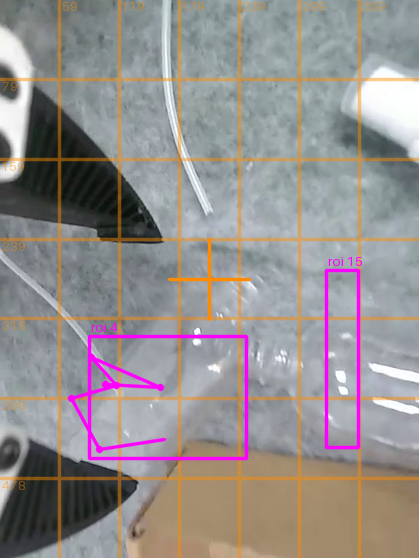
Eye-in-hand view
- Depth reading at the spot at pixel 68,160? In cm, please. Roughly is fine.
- approx. 9 centimetres
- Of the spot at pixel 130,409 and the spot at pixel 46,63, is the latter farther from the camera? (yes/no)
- no
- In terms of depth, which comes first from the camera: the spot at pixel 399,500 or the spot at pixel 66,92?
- the spot at pixel 399,500
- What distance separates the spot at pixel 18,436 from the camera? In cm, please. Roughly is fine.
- approx. 8 centimetres
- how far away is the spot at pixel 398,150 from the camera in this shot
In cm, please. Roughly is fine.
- approx. 13 centimetres
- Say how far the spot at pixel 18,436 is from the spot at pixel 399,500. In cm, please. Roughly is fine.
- approx. 13 centimetres
